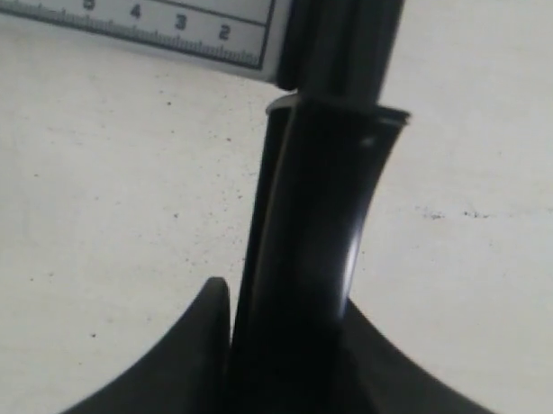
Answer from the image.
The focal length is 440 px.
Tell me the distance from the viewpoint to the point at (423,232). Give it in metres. ~0.164 metres
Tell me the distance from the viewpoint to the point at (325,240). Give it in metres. ~0.080 metres
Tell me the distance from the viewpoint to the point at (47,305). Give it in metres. ~0.159 metres
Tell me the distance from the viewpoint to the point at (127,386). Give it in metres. ~0.070 metres
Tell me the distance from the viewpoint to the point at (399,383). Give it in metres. ~0.072 metres
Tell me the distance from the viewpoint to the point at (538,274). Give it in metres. ~0.173 metres
